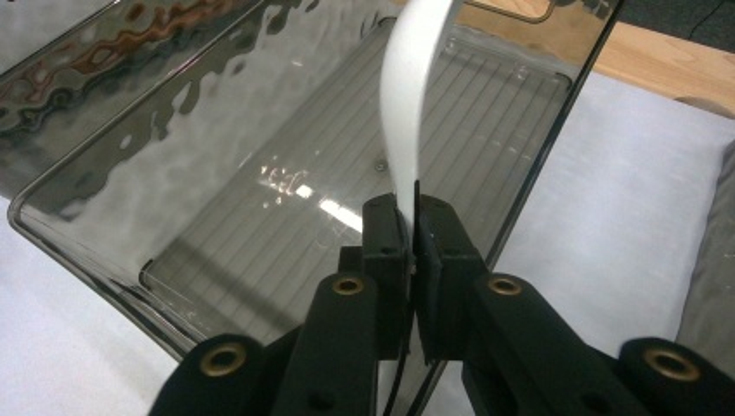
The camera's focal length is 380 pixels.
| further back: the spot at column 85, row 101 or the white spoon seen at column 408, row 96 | the spot at column 85, row 101 |
